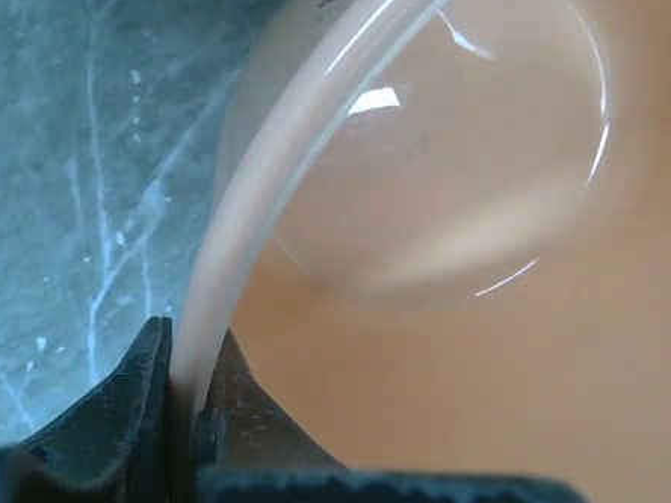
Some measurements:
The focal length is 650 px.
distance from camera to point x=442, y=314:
9.1 in
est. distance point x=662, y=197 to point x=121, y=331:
9.7 in
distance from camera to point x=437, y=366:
8.7 in
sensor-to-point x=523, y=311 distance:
9.0 in
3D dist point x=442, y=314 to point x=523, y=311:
1.0 in
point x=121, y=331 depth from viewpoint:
13.0 in
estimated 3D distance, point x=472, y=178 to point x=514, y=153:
0.6 in
